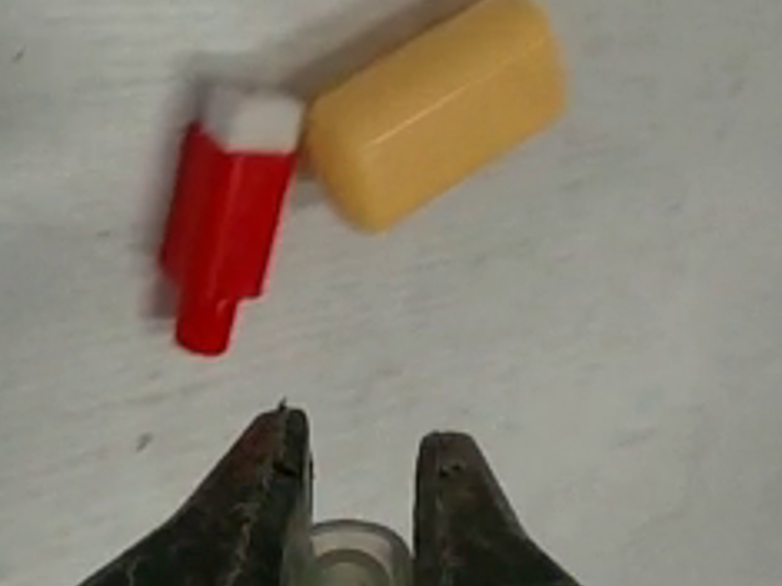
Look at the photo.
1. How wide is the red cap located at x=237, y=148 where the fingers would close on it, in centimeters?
about 1.5 centimeters
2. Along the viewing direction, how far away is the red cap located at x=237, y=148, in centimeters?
about 18.3 centimeters
